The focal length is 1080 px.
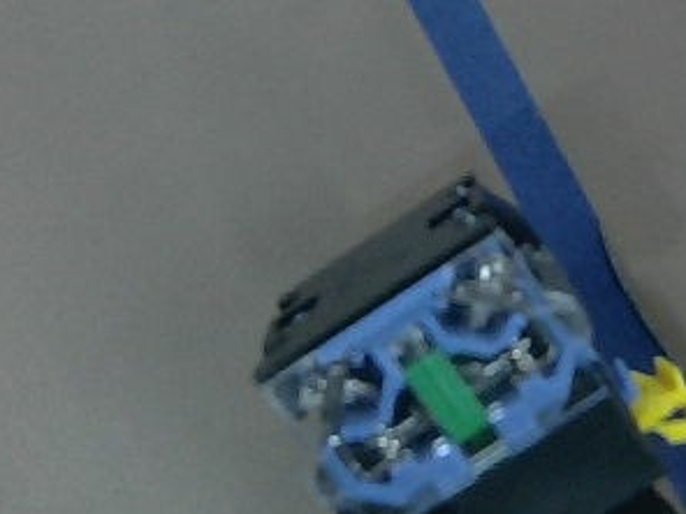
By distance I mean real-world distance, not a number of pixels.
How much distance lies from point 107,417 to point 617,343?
0.276 ft

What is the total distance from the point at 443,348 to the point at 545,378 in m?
0.014

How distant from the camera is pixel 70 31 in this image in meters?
0.179

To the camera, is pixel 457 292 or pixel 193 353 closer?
pixel 457 292

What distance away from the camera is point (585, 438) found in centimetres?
14.1

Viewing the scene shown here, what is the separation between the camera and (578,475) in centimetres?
14.2

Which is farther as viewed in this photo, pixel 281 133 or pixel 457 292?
pixel 281 133

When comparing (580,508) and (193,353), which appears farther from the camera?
(193,353)

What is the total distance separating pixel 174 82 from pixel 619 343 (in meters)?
0.082

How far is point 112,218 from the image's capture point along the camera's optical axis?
18.2 centimetres

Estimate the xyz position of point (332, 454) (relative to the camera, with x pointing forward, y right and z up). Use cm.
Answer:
(14.6, -0.1, -2.6)

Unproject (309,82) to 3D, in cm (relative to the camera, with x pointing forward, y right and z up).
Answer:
(17.2, -0.5, 2.8)

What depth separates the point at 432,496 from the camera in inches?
5.64

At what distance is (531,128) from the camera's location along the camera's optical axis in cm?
16.6

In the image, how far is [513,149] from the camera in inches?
6.57

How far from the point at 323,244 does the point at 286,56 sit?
0.100 ft

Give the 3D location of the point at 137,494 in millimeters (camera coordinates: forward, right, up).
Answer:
(188, -33, -39)

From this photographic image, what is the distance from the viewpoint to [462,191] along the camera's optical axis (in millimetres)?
166

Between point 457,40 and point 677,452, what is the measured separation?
74 millimetres

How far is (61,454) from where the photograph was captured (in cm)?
18.9

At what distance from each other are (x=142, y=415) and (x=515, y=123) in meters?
0.078
